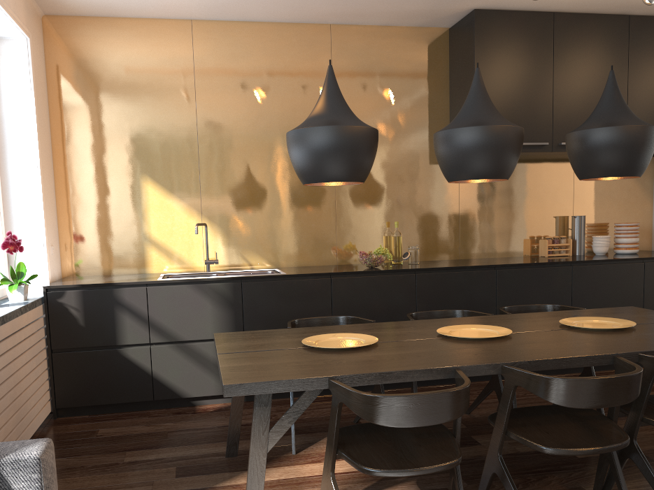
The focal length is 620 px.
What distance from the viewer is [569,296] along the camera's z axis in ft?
15.6

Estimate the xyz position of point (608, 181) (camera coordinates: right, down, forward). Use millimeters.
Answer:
(2499, -559, 5577)

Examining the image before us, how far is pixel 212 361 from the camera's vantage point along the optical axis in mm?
4193

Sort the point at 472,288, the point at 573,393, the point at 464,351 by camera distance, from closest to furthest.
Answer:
the point at 573,393 → the point at 464,351 → the point at 472,288

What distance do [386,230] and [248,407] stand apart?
1892mm

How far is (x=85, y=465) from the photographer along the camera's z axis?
318 cm

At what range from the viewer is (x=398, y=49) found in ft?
16.8

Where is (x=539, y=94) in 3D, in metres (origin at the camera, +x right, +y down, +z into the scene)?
(1.64, -1.16, 4.89)

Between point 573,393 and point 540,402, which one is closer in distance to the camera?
point 573,393

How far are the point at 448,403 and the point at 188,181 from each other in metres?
3.30

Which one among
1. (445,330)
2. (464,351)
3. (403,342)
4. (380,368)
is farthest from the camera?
(445,330)

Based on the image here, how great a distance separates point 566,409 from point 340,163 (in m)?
1.43

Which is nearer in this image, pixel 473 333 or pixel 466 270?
pixel 473 333

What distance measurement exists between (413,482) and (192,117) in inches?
126

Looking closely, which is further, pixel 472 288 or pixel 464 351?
pixel 472 288

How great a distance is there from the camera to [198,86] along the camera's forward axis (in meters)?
4.81

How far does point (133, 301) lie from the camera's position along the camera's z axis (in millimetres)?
4074

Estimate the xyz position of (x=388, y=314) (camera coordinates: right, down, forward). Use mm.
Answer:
(445, 501, 4450)

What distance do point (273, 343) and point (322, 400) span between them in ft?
4.99

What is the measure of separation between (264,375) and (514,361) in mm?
973

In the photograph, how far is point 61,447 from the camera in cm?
346

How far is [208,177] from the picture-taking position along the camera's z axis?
15.9ft

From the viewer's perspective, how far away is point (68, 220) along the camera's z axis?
463 centimetres
